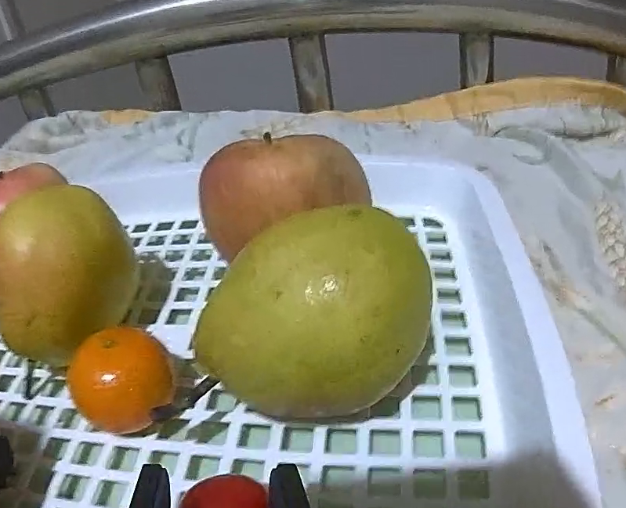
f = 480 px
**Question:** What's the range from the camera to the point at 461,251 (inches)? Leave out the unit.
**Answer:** 9.6

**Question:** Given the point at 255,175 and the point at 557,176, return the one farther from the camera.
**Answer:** point at 557,176

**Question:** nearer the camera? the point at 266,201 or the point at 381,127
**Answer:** point at 266,201

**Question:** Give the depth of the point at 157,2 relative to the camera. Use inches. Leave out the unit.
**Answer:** 14.2

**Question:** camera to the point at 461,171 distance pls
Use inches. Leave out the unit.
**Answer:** 10.6

